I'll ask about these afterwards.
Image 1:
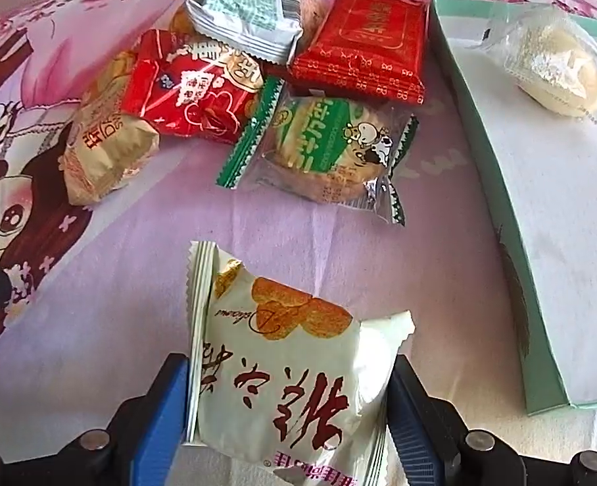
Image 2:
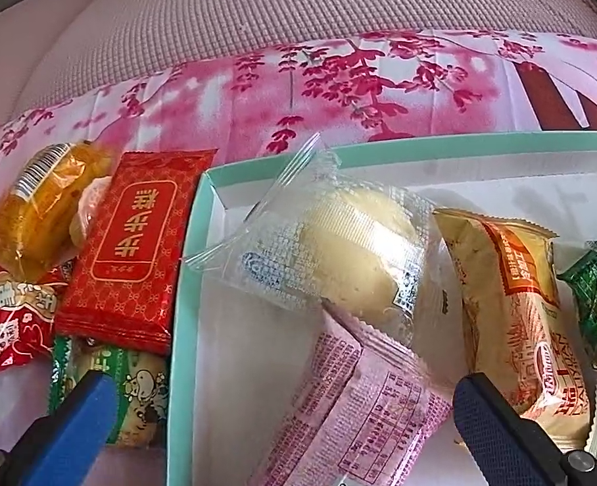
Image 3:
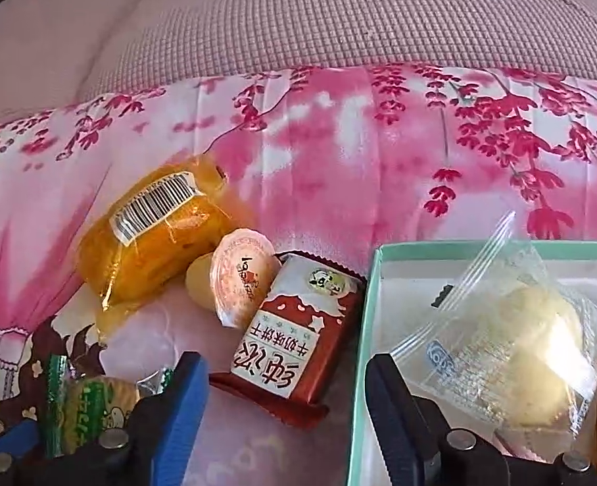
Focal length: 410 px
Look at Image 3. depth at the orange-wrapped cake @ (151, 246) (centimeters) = 19.0
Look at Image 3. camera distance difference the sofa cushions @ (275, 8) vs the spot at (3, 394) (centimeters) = 13.0
